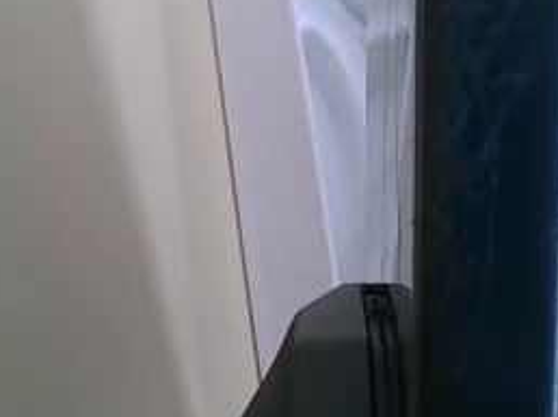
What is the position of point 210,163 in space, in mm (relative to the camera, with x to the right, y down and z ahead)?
(-15, -10, 187)

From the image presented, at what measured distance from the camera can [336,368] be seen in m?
0.073

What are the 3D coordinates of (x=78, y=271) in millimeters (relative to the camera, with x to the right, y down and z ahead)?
(-31, 10, 136)

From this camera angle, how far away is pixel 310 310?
0.089m

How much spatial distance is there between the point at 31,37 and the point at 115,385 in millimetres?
58

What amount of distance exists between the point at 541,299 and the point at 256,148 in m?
0.149

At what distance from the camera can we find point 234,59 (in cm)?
20.5

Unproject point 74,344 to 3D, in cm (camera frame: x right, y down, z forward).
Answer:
(-3.1, 2.1, 13.0)

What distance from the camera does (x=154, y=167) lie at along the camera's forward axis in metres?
0.165

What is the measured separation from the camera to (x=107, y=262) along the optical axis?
0.470ft

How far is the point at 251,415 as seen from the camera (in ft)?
0.235

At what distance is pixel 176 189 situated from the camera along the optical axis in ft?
0.560

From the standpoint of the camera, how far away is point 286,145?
8.11 inches

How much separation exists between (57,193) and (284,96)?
0.275ft

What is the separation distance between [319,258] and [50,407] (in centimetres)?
9.6

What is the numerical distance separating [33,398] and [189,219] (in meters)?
0.061

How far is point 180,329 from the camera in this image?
15.9 cm
